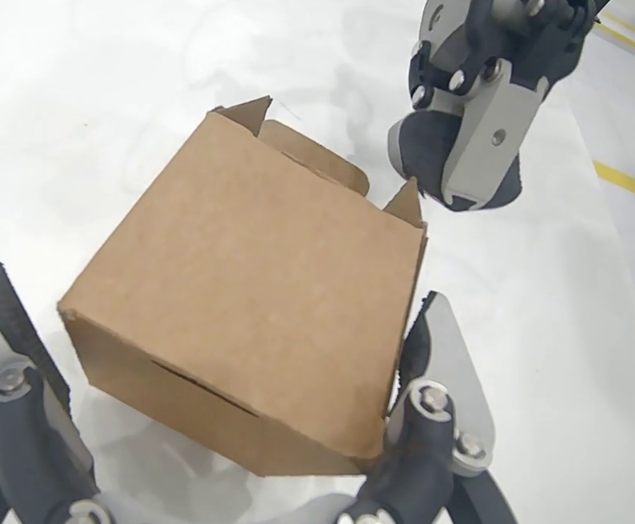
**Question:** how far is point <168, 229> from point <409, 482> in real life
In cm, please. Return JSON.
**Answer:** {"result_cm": 7.8}

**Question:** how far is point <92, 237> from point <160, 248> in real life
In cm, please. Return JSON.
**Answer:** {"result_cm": 9.2}

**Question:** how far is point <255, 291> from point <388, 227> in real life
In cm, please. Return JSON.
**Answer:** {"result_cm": 5.0}

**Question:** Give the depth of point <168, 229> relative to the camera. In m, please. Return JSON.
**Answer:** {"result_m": 0.097}

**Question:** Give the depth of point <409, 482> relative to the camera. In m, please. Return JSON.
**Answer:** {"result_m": 0.069}

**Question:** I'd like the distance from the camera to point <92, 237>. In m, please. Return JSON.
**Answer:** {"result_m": 0.161}

